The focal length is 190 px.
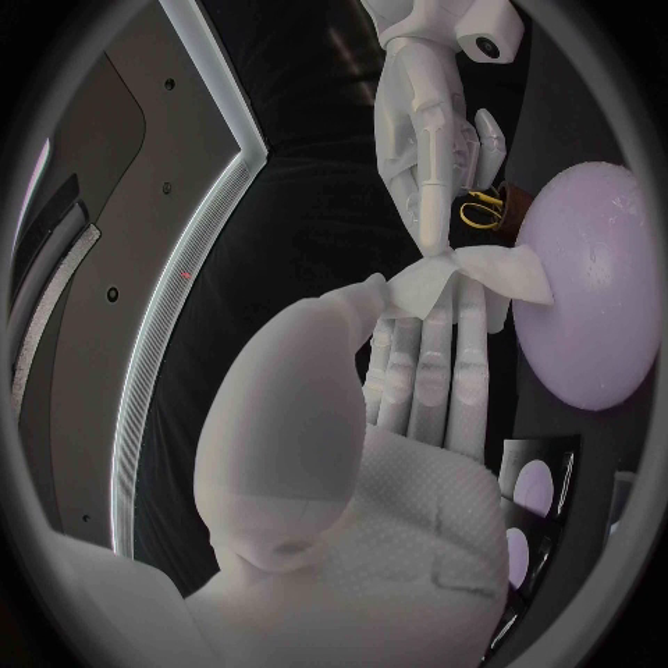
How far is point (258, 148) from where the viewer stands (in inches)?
41.60

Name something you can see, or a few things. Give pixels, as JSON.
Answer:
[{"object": "sheet face mask", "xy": [480, 272]}]

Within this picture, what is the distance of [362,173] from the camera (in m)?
0.82

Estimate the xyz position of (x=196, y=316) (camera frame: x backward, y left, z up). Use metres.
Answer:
(-0.976, 0.864, 0.090)

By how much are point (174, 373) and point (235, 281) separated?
63.3 cm

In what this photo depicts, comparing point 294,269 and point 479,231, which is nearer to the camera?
point 479,231

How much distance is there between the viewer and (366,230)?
29.50 inches

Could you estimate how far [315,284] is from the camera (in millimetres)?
766

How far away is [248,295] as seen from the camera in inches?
34.78

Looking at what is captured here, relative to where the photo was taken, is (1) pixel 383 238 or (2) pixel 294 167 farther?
(2) pixel 294 167

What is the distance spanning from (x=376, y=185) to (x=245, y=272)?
762 millimetres

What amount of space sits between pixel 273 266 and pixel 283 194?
0.43m

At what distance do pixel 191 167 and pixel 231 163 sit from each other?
0.969 ft

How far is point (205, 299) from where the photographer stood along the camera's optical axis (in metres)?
0.99

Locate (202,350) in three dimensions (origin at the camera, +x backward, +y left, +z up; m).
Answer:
(-0.898, 0.751, -0.068)

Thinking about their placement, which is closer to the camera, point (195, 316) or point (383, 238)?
point (383, 238)

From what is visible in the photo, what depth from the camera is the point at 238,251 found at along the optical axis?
1001 millimetres

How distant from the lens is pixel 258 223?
1004 mm
